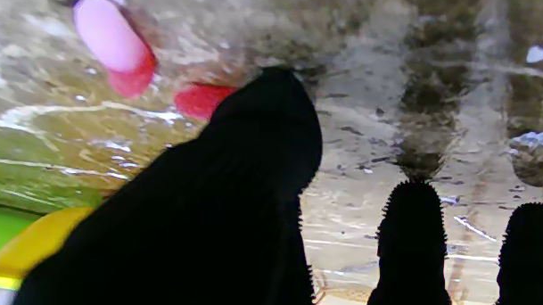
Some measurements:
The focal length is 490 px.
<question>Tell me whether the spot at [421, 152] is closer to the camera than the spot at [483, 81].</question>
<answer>No</answer>
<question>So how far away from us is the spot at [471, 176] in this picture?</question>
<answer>13.9 cm</answer>
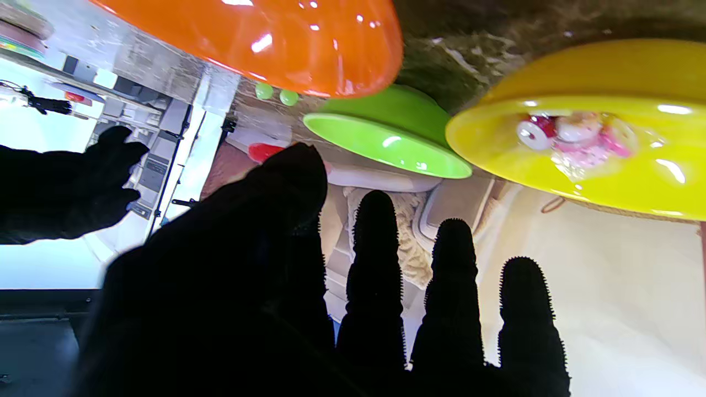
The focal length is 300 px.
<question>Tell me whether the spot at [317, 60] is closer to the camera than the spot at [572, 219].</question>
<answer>Yes</answer>
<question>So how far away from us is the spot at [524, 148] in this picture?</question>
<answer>18.6 cm</answer>
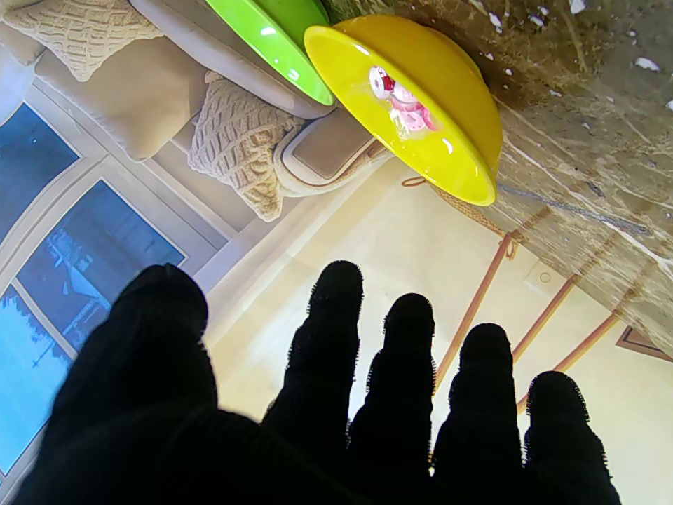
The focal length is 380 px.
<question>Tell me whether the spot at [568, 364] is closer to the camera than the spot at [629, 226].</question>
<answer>No</answer>
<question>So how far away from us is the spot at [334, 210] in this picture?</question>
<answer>60.6 cm</answer>
